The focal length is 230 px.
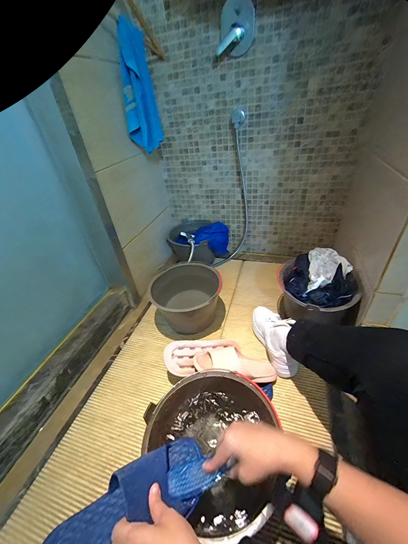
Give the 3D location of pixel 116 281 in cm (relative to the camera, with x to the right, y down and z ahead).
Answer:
(-36.1, 4.2, 94.5)

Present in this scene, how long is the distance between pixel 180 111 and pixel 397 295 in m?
1.077

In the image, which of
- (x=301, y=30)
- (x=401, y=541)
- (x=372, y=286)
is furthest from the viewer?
(x=301, y=30)

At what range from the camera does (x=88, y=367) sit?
0.811 m

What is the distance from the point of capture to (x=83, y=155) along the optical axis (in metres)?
0.698

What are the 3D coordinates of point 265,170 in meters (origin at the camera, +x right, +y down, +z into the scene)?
(0.286, -0.467, 1.048)

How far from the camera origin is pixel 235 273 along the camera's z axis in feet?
3.797

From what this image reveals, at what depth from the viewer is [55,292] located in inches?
31.51

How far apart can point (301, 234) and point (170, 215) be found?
72.5 centimetres

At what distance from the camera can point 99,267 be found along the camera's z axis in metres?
0.899

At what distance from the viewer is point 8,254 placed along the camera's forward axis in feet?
2.288

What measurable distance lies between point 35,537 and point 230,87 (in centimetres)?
145.5

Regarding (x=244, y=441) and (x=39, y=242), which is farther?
(x=39, y=242)

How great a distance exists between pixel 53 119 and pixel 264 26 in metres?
0.776

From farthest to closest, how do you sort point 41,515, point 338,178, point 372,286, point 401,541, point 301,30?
point 338,178 > point 301,30 > point 372,286 > point 41,515 > point 401,541

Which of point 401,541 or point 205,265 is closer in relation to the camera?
point 401,541

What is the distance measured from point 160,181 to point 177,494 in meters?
1.178

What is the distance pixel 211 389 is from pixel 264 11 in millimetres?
1194

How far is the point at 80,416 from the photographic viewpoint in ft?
2.248

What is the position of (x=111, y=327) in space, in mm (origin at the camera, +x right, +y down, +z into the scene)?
(-380, 231, 943)

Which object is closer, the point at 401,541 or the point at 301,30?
the point at 401,541

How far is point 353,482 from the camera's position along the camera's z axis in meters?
0.291

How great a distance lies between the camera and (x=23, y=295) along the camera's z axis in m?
0.723
